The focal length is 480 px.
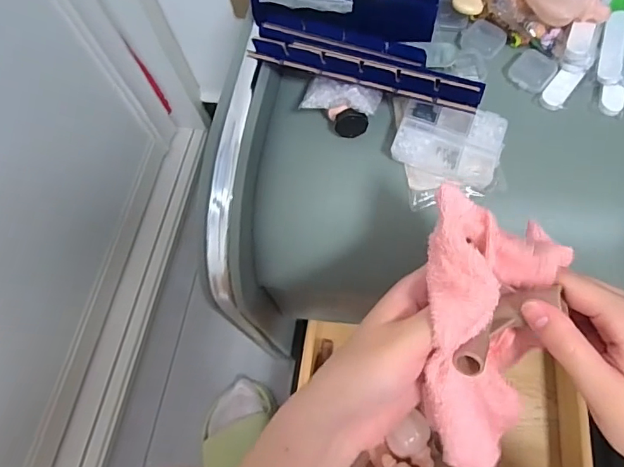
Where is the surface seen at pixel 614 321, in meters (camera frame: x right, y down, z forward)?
(0.150, 0.044, 0.222)

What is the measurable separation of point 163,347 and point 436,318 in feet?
2.222

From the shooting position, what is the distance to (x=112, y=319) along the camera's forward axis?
2.769 feet

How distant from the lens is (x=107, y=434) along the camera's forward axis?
2.589 ft

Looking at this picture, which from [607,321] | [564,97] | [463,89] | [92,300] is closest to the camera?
[607,321]

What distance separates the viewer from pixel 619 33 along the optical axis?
14.78 inches

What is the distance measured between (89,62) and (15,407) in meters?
0.435

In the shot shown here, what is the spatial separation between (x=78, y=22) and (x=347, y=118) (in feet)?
1.424

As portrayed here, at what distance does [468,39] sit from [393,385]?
0.317 m

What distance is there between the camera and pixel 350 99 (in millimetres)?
354

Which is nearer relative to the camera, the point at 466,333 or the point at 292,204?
the point at 466,333

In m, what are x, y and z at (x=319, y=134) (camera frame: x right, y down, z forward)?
(0.008, -0.084, 0.399)

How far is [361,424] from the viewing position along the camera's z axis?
0.257 meters

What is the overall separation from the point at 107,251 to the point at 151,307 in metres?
0.114

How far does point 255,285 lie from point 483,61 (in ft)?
0.929

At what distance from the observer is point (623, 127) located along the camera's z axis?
0.362m

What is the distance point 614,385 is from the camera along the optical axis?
21.5 centimetres

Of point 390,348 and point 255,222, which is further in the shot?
point 255,222

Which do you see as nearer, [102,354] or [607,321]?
[607,321]

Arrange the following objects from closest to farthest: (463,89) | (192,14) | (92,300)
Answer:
(463,89), (192,14), (92,300)

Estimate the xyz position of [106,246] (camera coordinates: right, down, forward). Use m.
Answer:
(-0.306, 0.014, 0.799)

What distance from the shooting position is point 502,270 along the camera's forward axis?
245 mm

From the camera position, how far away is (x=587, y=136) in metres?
0.371
